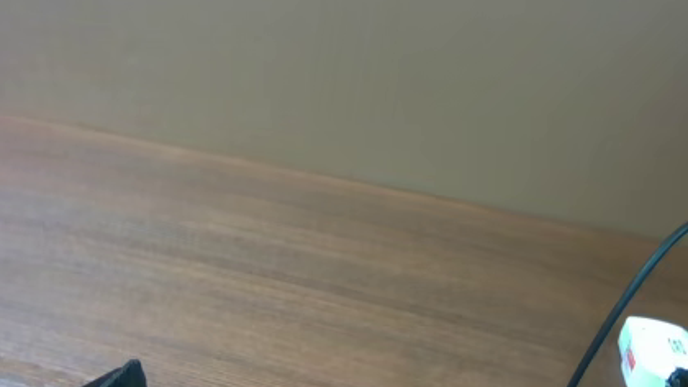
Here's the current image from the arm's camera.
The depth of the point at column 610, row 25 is 0.504 m.
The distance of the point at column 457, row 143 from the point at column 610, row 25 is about 0.199 m.
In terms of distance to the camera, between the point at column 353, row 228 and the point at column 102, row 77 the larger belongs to the point at column 102, row 77.
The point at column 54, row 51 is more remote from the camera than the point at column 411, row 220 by 0.137 m.
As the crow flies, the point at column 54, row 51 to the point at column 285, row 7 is 0.315 m.
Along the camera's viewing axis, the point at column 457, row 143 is 0.601 m out.
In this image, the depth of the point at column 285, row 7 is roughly 0.595 m.
